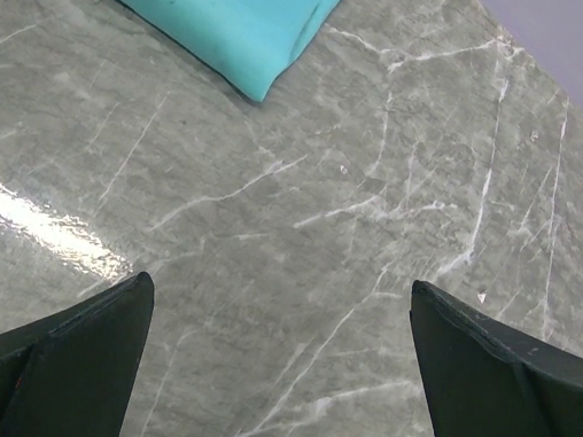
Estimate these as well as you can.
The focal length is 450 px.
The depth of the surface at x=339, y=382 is 32.3 centimeters.
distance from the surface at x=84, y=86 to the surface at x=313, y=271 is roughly 19.6 centimeters
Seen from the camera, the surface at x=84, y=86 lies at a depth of 28.4 centimeters.
